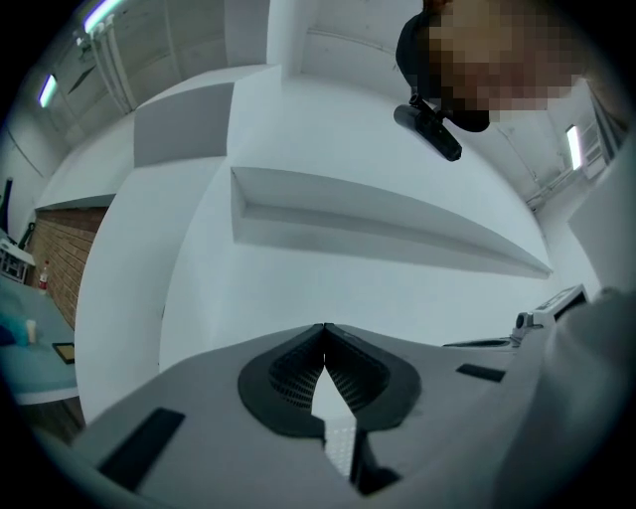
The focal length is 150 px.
Ranking the spot at x=389, y=301 and the spot at x=455, y=233 by depth, the farther comes out as the spot at x=455, y=233.
The camera depth at the white ledge at x=378, y=224 is 0.517 metres.
The spot at x=259, y=290 sits 0.376 metres from the camera.
The spot at x=282, y=323 appears at a camera distance of 0.356 metres.
Between the spot at x=197, y=225 and the spot at x=324, y=146, the one that comes first in depth is the spot at x=197, y=225.
Going straight from the spot at x=355, y=217 to the white ledge at x=378, y=224 covers 0.090 metres.
The spot at x=355, y=217 has a depth from the camera of 0.508 metres.
In the real scene, the spot at x=324, y=146 and the spot at x=259, y=290 are separated by 0.457 metres, point to point.
